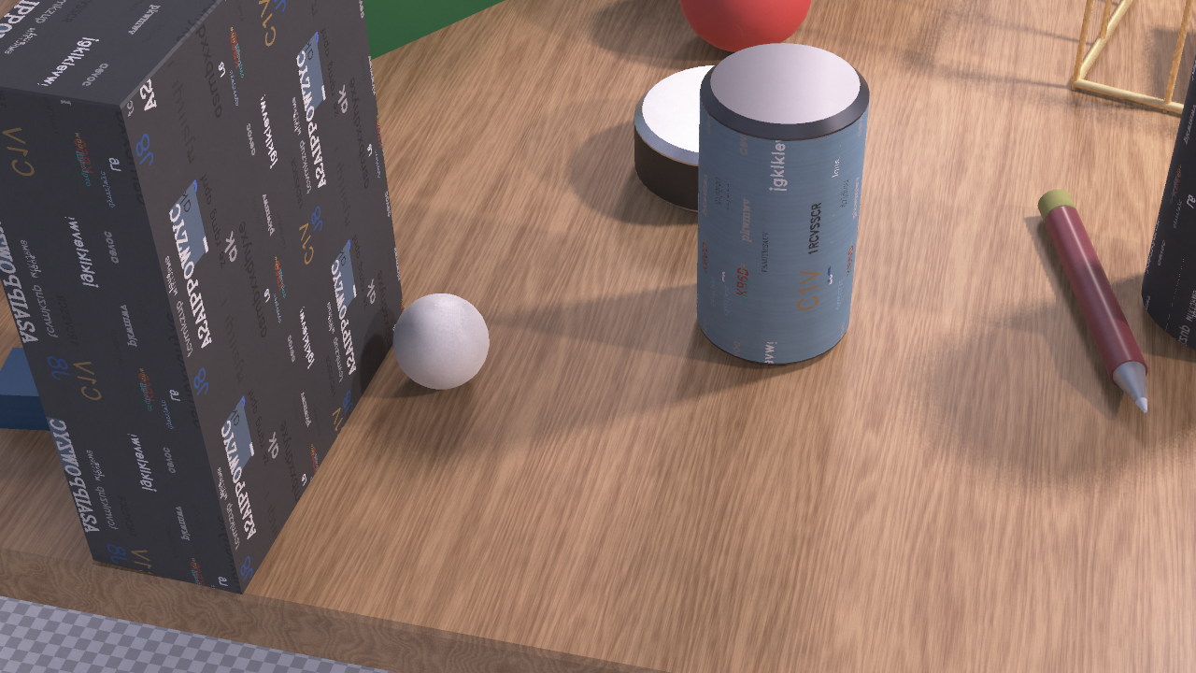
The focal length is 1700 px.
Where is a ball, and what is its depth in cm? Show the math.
Pixel: (440, 341)
Edge pixels: (440, 293), (440, 389)
Apparent span = 389 − 293 = 96 px
True span ≈ 3.9 cm
Distance = focal length × true span ÷ apparent span = 1700 × 3.9 ÷ 96 = 69.1 cm
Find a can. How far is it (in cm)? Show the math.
Pixel: (778, 201)
Edge pixels: (771, 365), (787, 43)
Apparent span = √((787 − 771)² + (365 − 43)²) = 322 px
True span ≈ 13.3 cm
Distance = focal length × true span ÷ apparent span = 1700 × 13.3 ÷ 322 = 70.2 cm
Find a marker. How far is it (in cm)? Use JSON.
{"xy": [1095, 295], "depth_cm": 72.6}
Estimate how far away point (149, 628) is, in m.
1.84
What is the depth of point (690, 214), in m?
0.80
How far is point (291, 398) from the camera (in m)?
0.64
